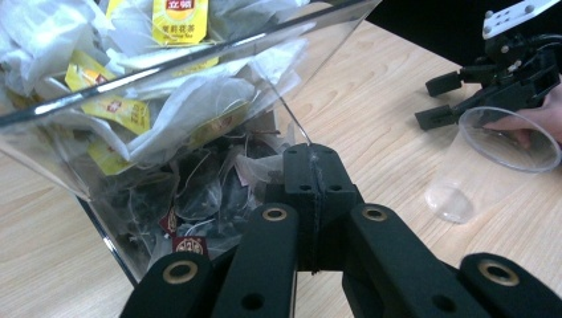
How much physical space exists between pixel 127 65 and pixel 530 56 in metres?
0.35

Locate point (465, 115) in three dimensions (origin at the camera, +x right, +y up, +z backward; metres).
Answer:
(0.154, 0.036, -0.238)

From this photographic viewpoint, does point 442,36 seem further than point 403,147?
Yes

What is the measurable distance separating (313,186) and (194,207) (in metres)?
0.12

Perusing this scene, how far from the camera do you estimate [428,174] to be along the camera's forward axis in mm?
313

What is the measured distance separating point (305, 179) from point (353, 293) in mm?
34

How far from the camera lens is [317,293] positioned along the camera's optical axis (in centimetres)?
22.6

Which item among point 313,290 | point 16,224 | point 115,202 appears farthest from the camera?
point 16,224

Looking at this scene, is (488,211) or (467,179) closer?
(467,179)

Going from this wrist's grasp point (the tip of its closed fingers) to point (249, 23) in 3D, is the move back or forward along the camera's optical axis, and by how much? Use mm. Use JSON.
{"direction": "forward", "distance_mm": 31}

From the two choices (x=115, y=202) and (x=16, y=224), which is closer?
(x=115, y=202)

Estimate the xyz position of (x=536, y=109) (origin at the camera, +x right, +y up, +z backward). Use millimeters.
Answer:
(269, 53, -301)

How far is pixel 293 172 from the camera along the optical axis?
0.305 ft

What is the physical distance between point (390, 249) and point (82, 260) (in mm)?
258

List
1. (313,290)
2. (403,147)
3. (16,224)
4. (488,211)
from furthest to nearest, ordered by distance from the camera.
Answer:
(403,147) > (488,211) > (16,224) > (313,290)

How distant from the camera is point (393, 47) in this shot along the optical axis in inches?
19.60

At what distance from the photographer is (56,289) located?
0.22 metres

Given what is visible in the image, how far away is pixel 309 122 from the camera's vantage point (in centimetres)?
35.8

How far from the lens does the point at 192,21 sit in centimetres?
14.2

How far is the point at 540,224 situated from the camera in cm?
27.7

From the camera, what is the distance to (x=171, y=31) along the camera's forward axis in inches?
5.60

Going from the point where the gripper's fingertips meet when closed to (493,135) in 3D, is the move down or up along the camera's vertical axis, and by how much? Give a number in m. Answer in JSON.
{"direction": "up", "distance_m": 0.029}

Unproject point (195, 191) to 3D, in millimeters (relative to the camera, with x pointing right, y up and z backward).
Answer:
(-55, -21, -184)

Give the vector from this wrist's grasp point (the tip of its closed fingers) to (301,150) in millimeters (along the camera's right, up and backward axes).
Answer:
(-1, 11, -5)

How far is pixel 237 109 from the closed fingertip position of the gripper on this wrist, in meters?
0.05

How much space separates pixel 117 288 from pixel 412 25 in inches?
57.25

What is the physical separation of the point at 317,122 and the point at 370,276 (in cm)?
30.6
